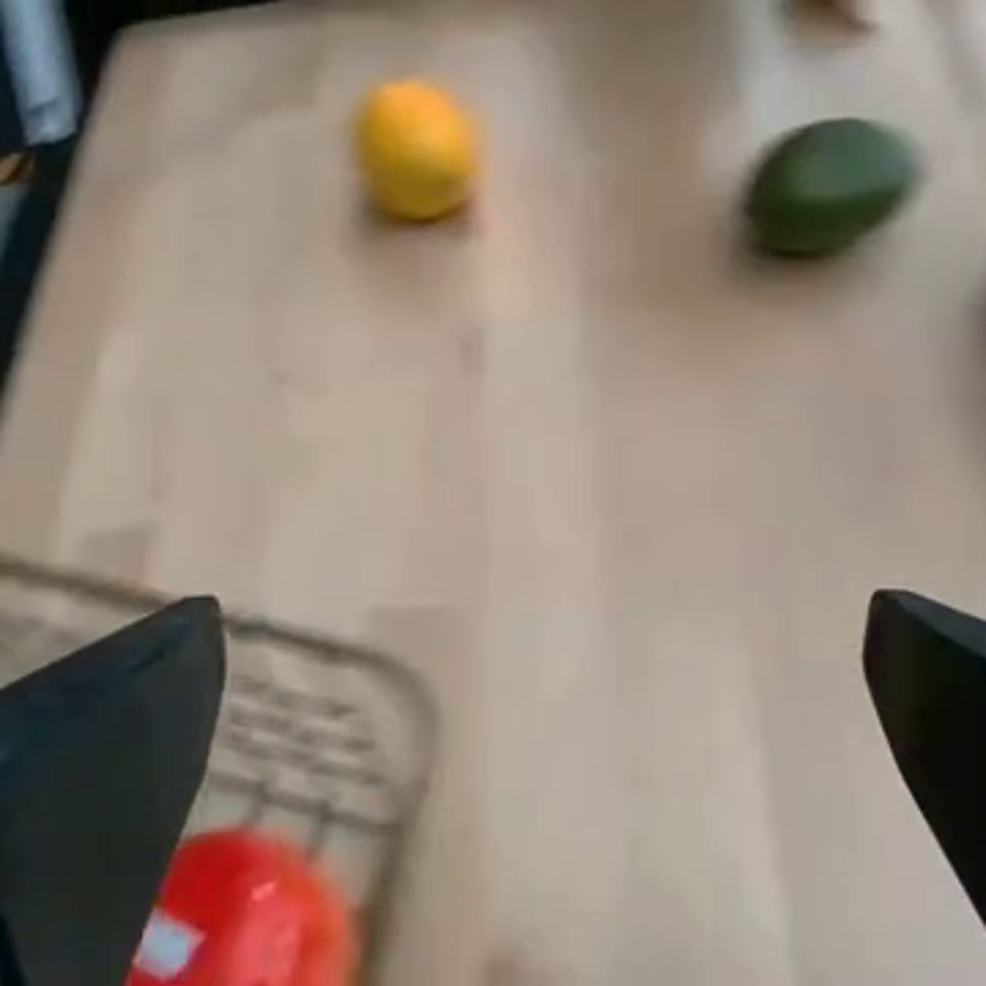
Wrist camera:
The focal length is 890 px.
Is the tomato on the left or right of the gripper as seen in the photo? Answer in JSON.
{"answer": "left"}
left/right + up/down from the gripper's centerline to the dark green fruit at (836, 176)
(in metres) Answer in JSON. Count left and up as positive.
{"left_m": -0.148, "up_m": 0.052}
distance from fingertips to the yellow fruit at (414, 124) (metres)? Answer in JSON.
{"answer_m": 0.356}
how far forward along the approach axis is the tomato relative to the finger tips
(in metres) Answer in JSON.
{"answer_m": 0.088}
How much does the wrist need to advance for the fingertips to be even with the dark green fruit at (836, 176) (metres)? Answer in JSON.
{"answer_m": 0.289}
